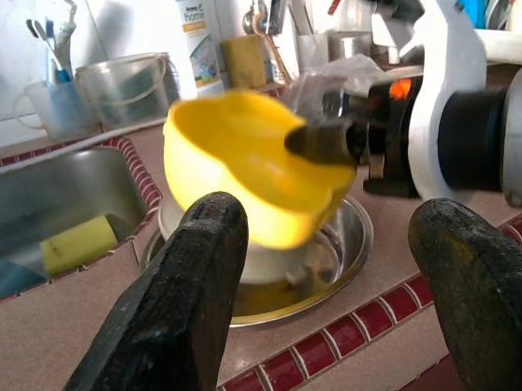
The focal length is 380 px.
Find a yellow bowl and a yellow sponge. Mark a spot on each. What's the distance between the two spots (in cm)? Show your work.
Yellow bowl: at (223, 141), depth: about 22.0 cm
Yellow sponge: at (84, 242), depth: about 53.9 cm
Gap in the image plane: about 28.6 cm
Depth gap = 53.9 - 22.0 = 31.9 cm
Straight-line distance = sqrt(gap in the image plane^2 + depth gap^2) = sqrt(28.6^2 + 31.9^2) = 42.8 cm
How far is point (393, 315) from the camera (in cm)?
21.8
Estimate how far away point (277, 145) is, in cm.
23.6
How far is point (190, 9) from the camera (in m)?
0.54
